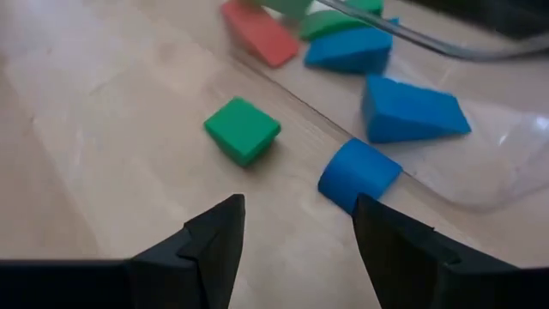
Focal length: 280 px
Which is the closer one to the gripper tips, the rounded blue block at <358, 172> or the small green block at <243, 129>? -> rounded blue block
